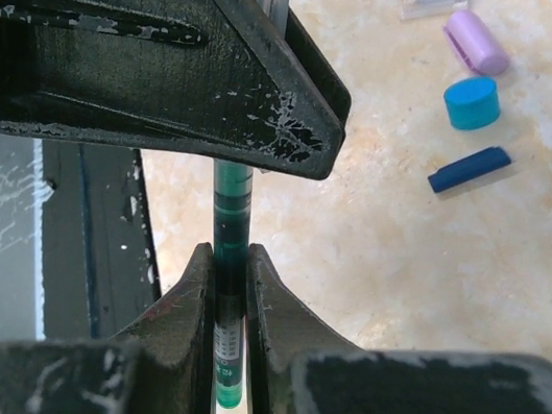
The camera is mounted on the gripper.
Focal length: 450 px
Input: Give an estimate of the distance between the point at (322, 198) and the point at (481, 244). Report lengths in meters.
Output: 0.096
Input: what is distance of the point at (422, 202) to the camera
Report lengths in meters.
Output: 0.266
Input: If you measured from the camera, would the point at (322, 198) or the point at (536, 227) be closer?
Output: point at (536, 227)
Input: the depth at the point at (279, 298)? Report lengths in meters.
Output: 0.099
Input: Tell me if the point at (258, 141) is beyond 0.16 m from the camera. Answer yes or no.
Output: No.
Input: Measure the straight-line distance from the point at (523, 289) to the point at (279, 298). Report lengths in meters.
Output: 0.181
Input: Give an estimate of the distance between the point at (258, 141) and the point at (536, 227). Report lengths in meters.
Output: 0.201
